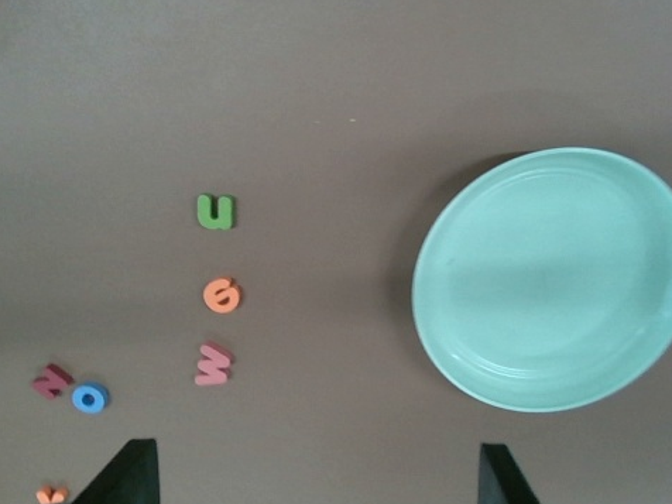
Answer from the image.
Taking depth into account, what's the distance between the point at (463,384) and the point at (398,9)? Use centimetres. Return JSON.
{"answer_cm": 26.6}

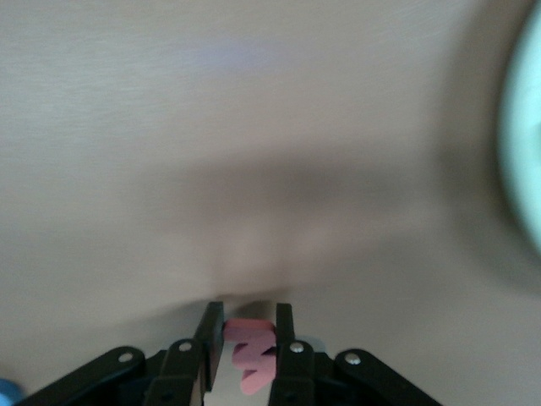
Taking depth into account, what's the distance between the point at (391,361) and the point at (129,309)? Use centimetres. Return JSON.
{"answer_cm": 14.7}

